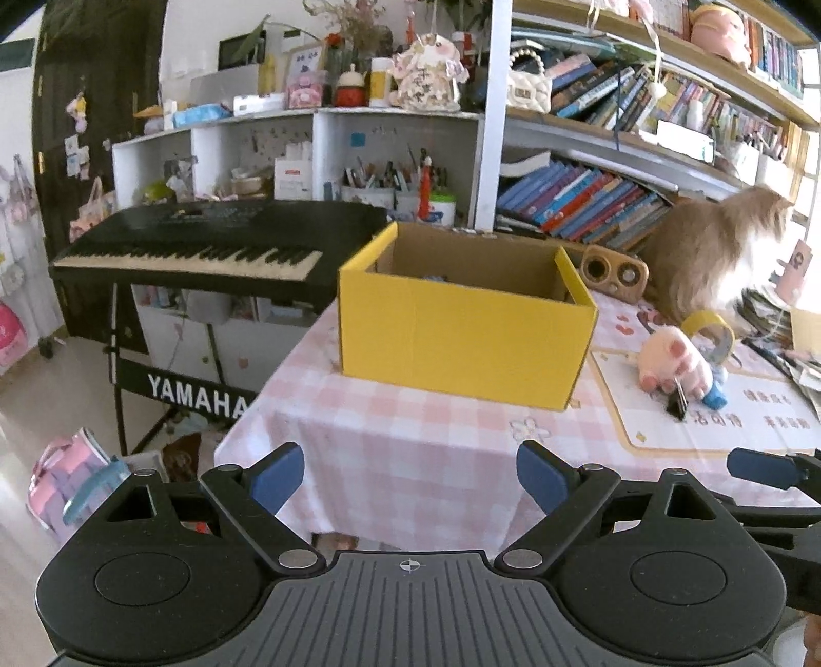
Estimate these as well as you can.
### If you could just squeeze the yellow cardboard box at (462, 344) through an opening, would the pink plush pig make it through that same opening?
yes

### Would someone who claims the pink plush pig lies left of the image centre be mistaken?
yes

